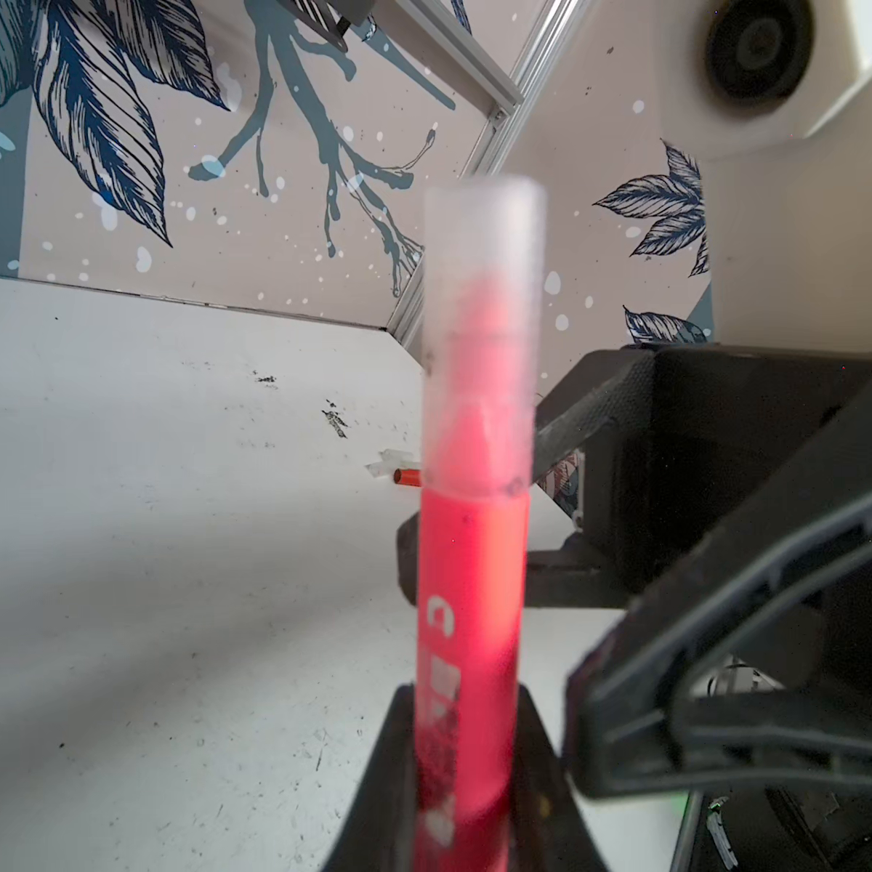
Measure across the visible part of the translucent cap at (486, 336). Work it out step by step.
Real size ≈ 1.5 cm
Endpoints: (423, 336), (537, 337)
Size in the image = sqrt((537 - 423)^2 + (337 - 336)^2) = 114 px
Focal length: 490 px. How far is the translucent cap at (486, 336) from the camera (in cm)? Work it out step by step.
Depth = focal length * real size / size in the image = 490 * 1.5 / 114 = 6.4 cm
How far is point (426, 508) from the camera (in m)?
0.066
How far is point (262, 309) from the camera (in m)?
0.739
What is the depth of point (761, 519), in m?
0.066
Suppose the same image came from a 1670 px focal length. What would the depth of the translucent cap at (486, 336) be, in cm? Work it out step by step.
Depth = focal length * real size / size in the image = 1670 * 1.5 / 114 = 22.0 cm
